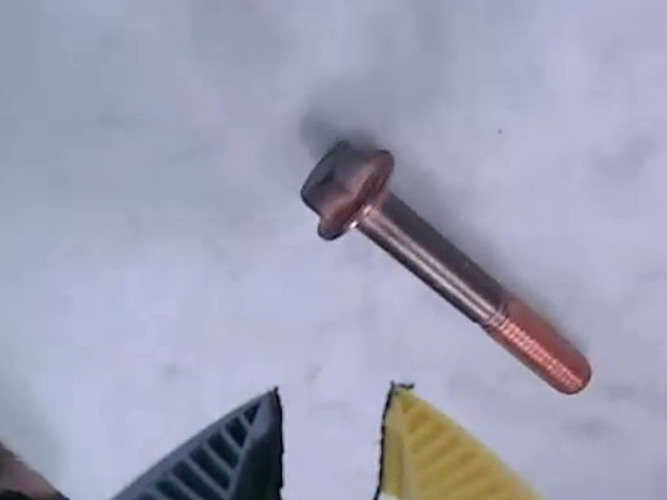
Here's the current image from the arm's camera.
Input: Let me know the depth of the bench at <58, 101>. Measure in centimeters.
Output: 15.7 centimeters
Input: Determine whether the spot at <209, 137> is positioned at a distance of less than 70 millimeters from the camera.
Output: no
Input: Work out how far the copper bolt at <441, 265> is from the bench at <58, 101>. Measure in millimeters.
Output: 88 millimeters
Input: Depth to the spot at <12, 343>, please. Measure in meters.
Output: 0.194 meters
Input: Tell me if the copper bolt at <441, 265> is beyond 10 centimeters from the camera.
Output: yes
